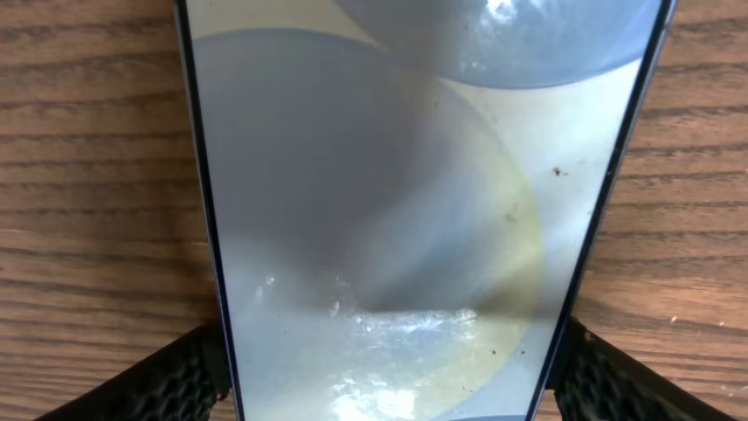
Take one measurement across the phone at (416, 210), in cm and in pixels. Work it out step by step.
Actual size ≈ 7.5 cm
Opposite edges: (205, 210), (603, 210)
Size in the image = 603 − 205 = 398 px
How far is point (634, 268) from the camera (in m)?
0.087
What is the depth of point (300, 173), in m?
0.068
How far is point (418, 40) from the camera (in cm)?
5.8
